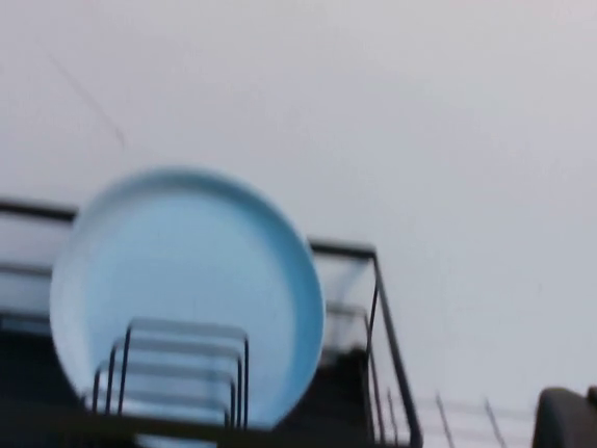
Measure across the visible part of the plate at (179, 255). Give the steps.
Real span ≈ 19.6 cm
Edges: (52, 280), (323, 308)
Apparent span = √((323 - 52)² + (308 - 280)²) = 272 px
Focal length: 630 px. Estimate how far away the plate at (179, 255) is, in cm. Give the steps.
Depth = focal length · real span / apparent span = 630 · 19.6 / 272 = 45.4 cm
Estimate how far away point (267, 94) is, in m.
0.505
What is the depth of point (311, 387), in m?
0.550
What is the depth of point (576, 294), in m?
0.579
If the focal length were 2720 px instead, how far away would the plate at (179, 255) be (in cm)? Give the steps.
Depth = focal length · real span / apparent span = 2720 · 19.6 / 272 = 196.0 cm
